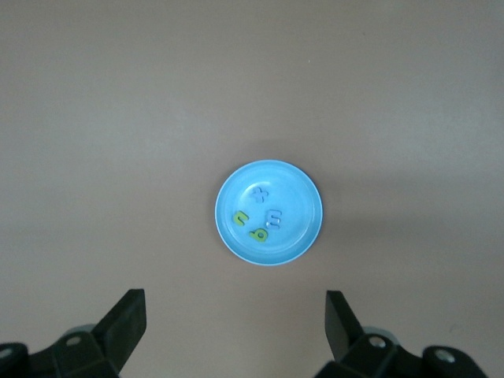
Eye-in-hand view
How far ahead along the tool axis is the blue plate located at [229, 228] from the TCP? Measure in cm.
Roughly 42.4 centimeters
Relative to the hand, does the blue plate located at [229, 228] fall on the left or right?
Left
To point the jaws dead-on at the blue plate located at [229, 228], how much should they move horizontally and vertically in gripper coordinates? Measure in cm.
Left 3.9 centimeters, then down 4.5 centimeters
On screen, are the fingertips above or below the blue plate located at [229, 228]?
Below
